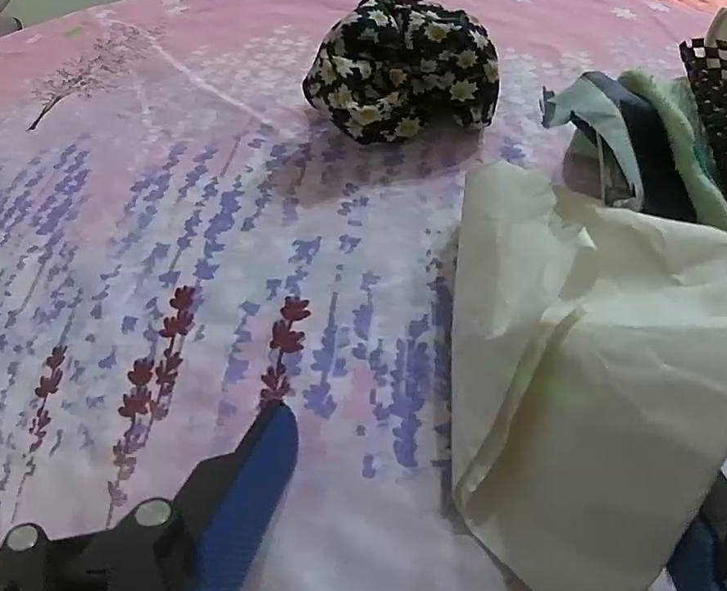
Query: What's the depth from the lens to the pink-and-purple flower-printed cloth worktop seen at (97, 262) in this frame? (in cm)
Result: 16.9 cm.
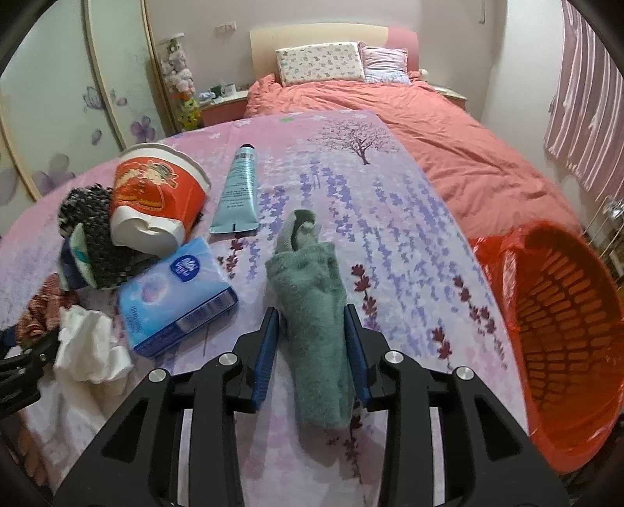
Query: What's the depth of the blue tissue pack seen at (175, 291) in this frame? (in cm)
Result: 12.0 cm.
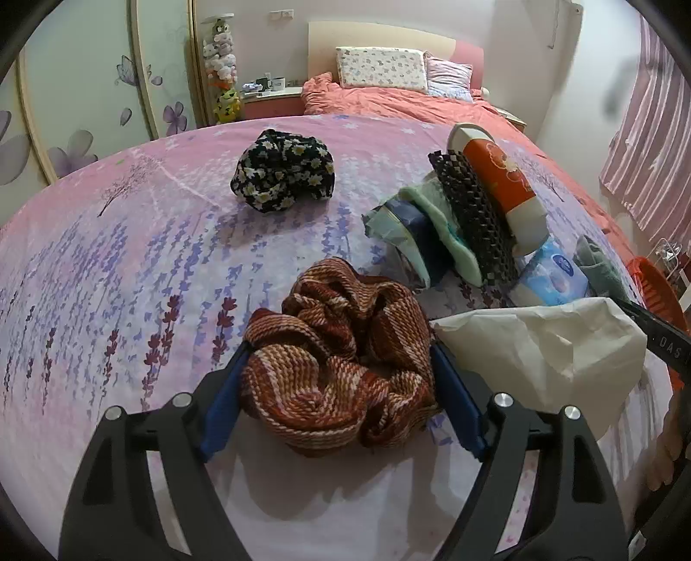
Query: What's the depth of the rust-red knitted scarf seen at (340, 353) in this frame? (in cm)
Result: 9.6 cm.
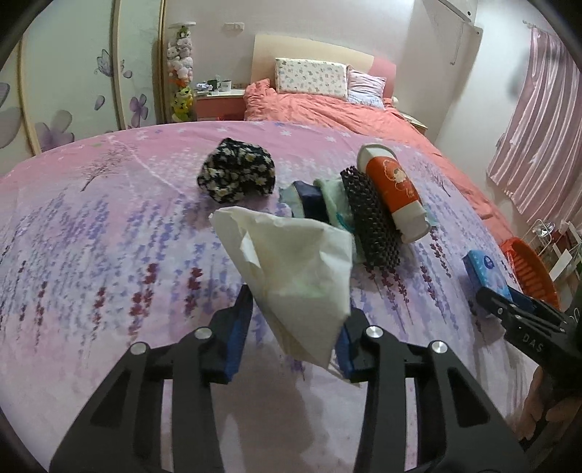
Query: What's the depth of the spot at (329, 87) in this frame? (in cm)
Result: 164.3 cm.
